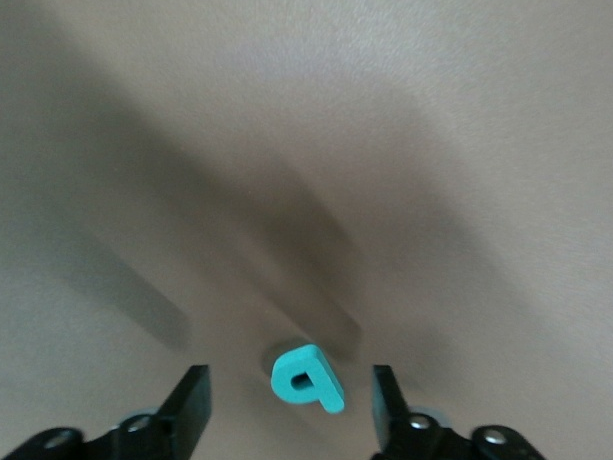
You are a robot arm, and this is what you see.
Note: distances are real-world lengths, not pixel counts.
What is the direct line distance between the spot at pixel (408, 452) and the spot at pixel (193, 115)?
Close to 123 mm.
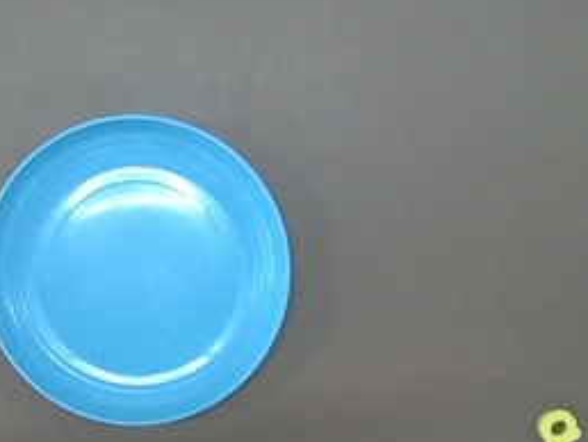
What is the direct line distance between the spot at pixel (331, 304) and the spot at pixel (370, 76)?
Close to 151 mm.
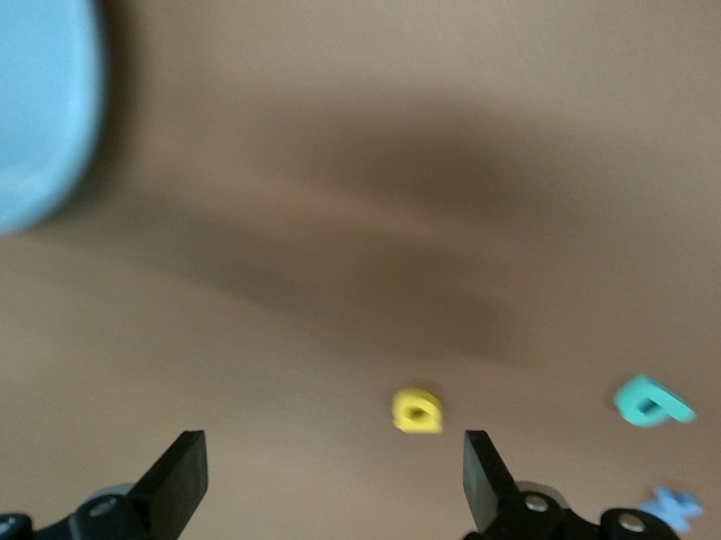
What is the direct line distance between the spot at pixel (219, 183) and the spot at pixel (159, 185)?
Close to 31 mm.
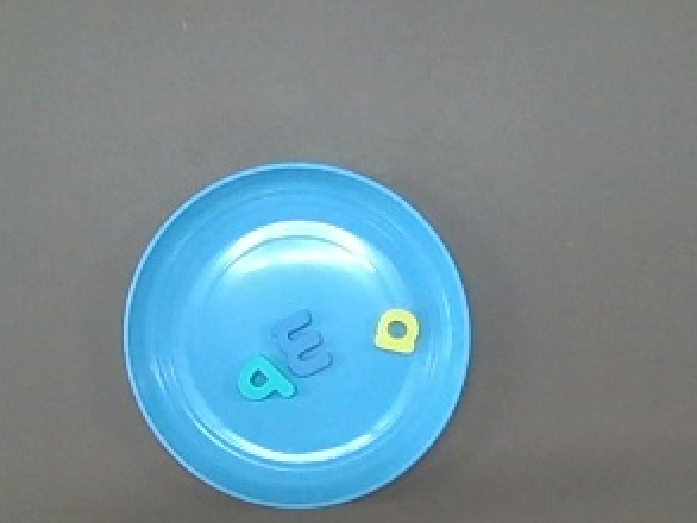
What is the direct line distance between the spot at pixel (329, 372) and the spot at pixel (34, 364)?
Close to 178 mm.
